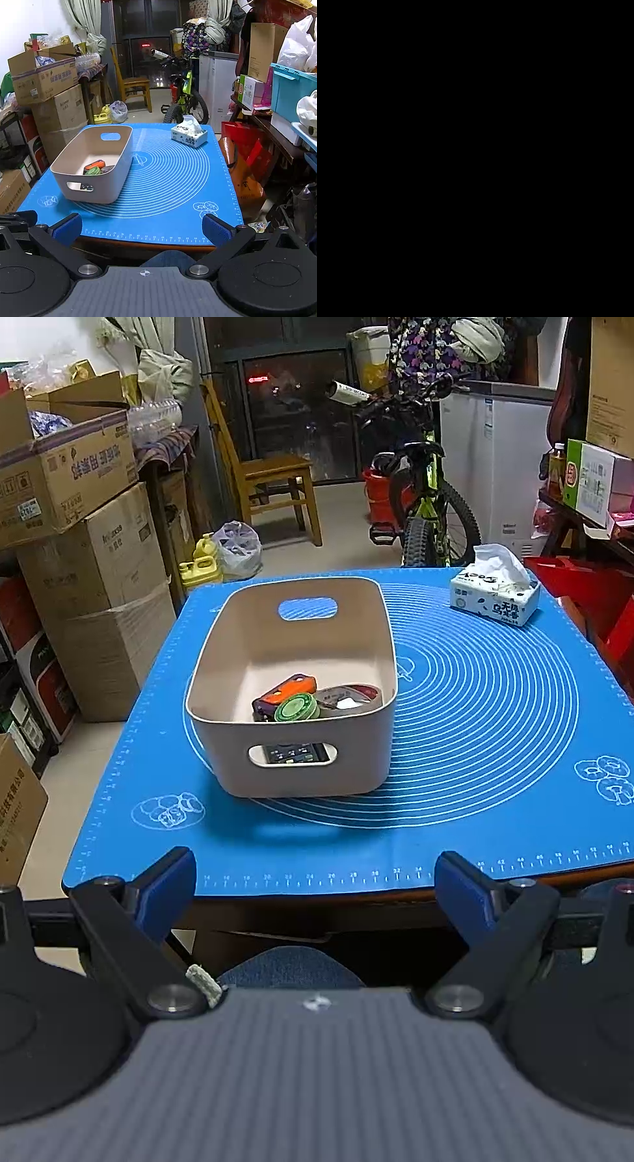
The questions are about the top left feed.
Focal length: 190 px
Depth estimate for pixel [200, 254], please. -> 16 in
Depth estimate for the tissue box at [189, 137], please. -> 30 in
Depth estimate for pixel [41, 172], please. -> 54 in
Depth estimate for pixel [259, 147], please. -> 40 in
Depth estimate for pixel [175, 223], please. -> 18 in
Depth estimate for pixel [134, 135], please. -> 35 in
